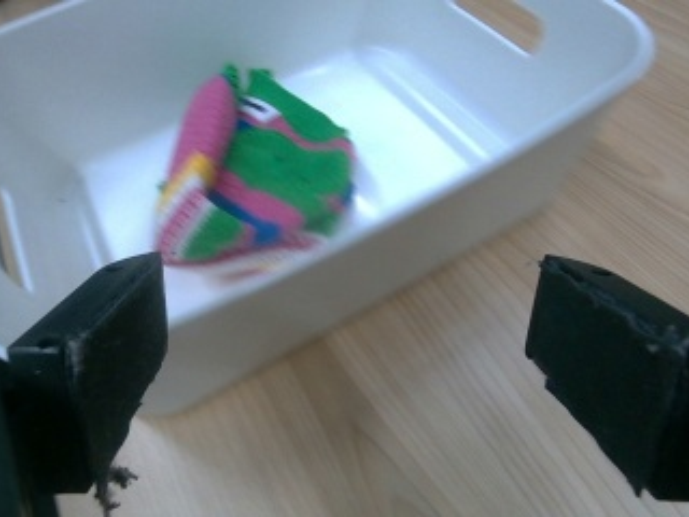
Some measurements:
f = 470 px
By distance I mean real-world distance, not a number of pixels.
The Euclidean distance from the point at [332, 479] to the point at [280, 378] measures 5 cm.
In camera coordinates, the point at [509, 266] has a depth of 25 cm.
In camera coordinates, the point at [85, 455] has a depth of 6 cm.
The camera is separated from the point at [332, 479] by 20 cm.
